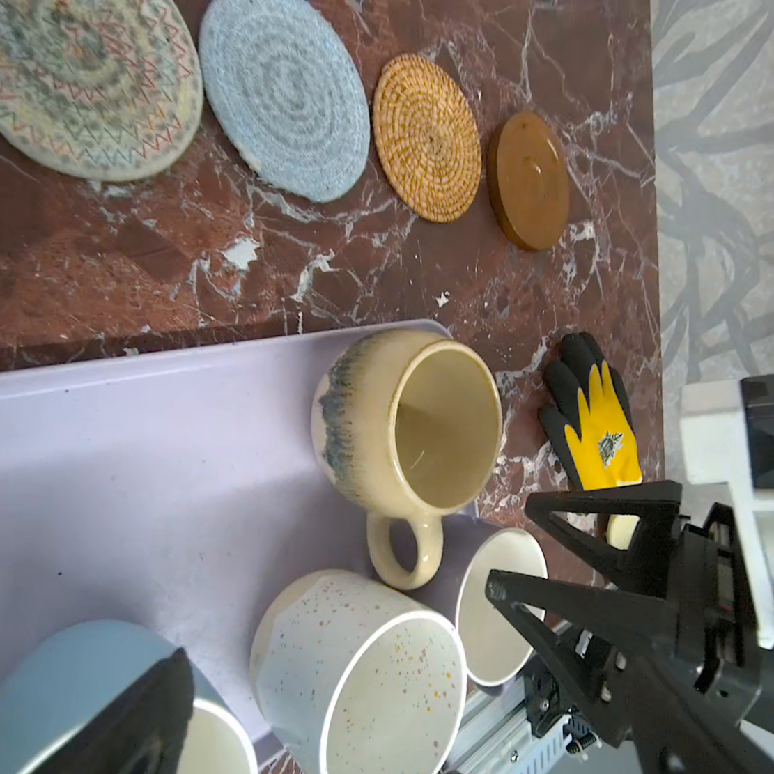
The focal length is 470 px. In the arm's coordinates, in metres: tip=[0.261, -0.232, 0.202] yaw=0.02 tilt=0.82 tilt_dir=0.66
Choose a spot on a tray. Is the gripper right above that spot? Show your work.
Tray: pixel (125, 489)
Where the gripper would land: (155, 521)
Offset right in the image ≈ -0.014 m
Offset up in the image ≈ 0.016 m
Image right, in the arm's axes = (cos(yaw), sin(yaw)) = (cos(0.02), sin(0.02)) = (1.000, 0.020)
Image up, in the arm's axes = (-sin(yaw), cos(yaw)) = (-0.020, 1.000)
Move = offset right · image right + offset up · image up = -0.014 · (1.000, 0.020) + 0.016 · (-0.020, 1.000) = (-0.014, 0.016) m
Goal = tip + move = (0.261, -0.232) + (-0.014, 0.016) = (0.247, -0.216) m
Length of the move = √((-0.014)² + 0.016²) = 0.021 m
Lined up (within 0.02 m)? 0.021 ≥ 0.02, so no
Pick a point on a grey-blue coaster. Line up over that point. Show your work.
Grey-blue coaster: pixel (287, 99)
Where the gripper would land: (155, 521)
Offset right in the image ≈ 0.067 m
Offset up in the image ≈ 0.221 m
Image right, in the arm's axes = (cos(yaw), sin(yaw)) = (cos(0.02), sin(0.02)) = (1.000, 0.020)
Image up, in the arm's axes = (-sin(yaw), cos(yaw)) = (-0.020, 1.000)
Move = offset right · image right + offset up · image up = 0.067 · (1.000, 0.020) + 0.221 · (-0.020, 1.000) = (0.063, 0.222) m
Goal = tip + move = (0.261, -0.232) + (0.063, 0.222) = (0.324, -0.010) m
Length of the move = √(0.063² + 0.222²) = 0.231 m
Lined up before the move (within 0.02 m)? 0.231 ≥ 0.02, so no
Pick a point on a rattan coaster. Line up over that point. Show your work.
Rattan coaster: pixel (426, 137)
Where the gripper would land: (155, 521)
Offset right in the image ≈ 0.178 m
Offset up in the image ≈ 0.239 m
Image right, in the arm's axes = (cos(yaw), sin(yaw)) = (cos(0.02), sin(0.02)) = (1.000, 0.020)
Image up, in the arm's axes = (-sin(yaw), cos(yaw)) = (-0.020, 1.000)
Move = offset right · image right + offset up · image up = 0.178 · (1.000, 0.020) + 0.239 · (-0.020, 1.000) = (0.173, 0.243) m
Goal = tip + move = (0.261, -0.232) + (0.173, 0.243) = (0.434, 0.011) m
Length of the move = √(0.173² + 0.243²) = 0.298 m
Lined up before the move (within 0.02 m)? 0.298 ≥ 0.02, so no
